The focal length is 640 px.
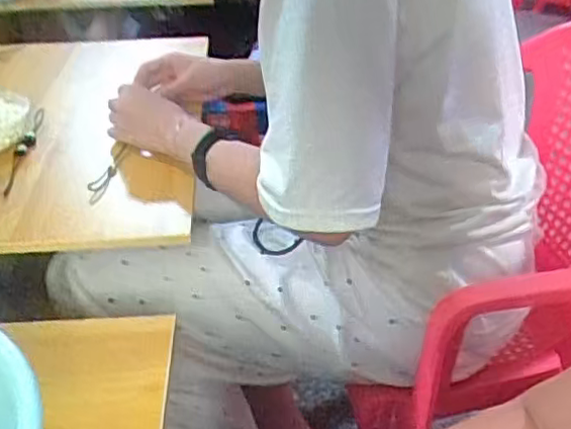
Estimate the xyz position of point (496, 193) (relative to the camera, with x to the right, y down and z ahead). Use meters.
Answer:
(0.219, -0.021, 0.667)

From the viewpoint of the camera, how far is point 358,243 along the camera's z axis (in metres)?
0.686

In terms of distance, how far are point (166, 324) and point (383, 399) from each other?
0.297 metres

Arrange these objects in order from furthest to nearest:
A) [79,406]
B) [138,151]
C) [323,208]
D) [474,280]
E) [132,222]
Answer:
[138,151]
[132,222]
[474,280]
[323,208]
[79,406]

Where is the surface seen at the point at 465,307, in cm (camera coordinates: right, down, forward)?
(17.1, 8.8, 60.9)

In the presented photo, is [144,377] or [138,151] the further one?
[138,151]

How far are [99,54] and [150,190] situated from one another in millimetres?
476

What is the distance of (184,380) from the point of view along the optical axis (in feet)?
2.503

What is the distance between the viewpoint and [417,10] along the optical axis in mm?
527

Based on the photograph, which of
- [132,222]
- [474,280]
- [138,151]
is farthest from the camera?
[138,151]

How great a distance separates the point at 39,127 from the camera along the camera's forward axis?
2.833ft

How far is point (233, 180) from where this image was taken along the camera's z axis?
72.4cm

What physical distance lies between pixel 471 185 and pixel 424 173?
52mm

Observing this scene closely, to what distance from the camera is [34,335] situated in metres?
0.585

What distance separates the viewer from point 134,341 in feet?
1.888

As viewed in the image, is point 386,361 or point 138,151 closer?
point 386,361

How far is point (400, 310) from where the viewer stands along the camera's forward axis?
0.671 meters

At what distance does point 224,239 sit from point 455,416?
34.5 centimetres

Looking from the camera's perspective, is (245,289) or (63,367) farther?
(245,289)

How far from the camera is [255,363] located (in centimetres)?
75.3

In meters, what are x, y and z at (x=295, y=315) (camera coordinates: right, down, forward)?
(0.011, 0.108, 0.693)

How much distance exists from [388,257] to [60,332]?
1.091 feet

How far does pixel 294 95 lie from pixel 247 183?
0.394 feet
